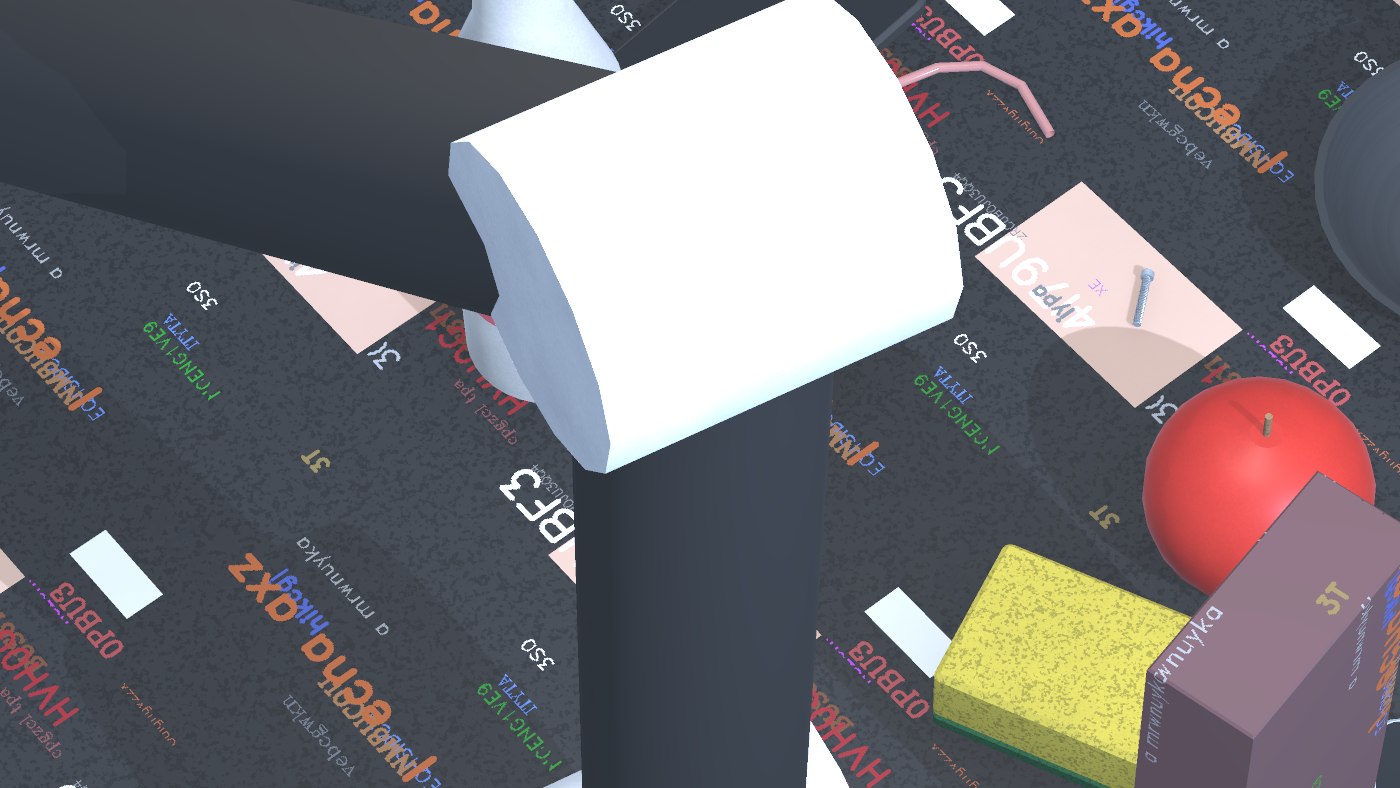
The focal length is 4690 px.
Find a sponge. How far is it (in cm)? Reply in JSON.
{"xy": [1053, 669], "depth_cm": 150.7}
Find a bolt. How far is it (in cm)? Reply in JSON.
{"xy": [1143, 295], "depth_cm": 162.0}
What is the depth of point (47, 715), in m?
1.543
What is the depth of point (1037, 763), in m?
1.519
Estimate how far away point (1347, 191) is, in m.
1.624
